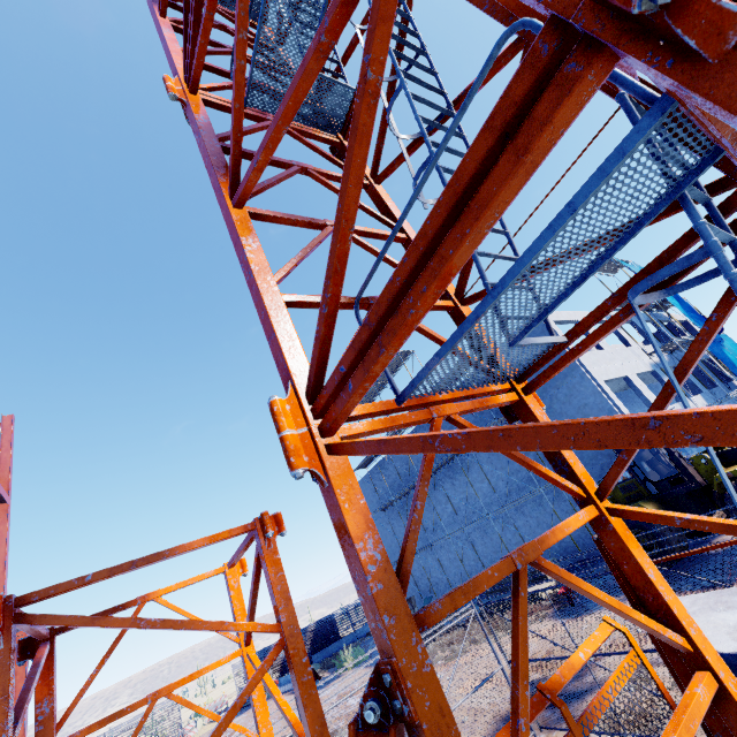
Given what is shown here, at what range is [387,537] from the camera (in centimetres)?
3284

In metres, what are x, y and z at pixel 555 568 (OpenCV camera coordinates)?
(1.35, 1.44, 2.65)

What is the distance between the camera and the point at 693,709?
7.95 feet

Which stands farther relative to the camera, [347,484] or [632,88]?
[347,484]

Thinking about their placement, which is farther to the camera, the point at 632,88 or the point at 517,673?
the point at 517,673

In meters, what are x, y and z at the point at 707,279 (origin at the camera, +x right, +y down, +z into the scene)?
(2.27, -0.60, 2.47)

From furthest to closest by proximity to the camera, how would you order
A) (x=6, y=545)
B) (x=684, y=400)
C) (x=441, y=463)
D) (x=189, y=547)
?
(x=441, y=463) > (x=6, y=545) > (x=189, y=547) > (x=684, y=400)

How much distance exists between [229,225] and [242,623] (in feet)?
13.3

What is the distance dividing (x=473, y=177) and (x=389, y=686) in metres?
2.31

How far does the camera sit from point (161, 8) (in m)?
5.69

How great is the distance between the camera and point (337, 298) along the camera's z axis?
2229 mm

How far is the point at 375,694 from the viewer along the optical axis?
187cm

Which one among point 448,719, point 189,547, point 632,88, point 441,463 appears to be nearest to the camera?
point 632,88

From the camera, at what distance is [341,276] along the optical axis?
217 centimetres

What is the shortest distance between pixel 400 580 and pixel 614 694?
2989 millimetres

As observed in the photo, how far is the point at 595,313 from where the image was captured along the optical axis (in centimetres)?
314

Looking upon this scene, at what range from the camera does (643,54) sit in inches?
33.3

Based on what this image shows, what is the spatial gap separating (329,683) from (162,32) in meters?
27.2

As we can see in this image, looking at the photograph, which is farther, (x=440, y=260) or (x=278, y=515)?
(x=278, y=515)

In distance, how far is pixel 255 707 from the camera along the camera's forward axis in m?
5.20

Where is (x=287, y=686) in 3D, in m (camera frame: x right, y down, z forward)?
(-5.26, 20.64, 23.89)

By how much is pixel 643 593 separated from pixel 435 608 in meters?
2.08

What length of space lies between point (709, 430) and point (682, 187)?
184 cm
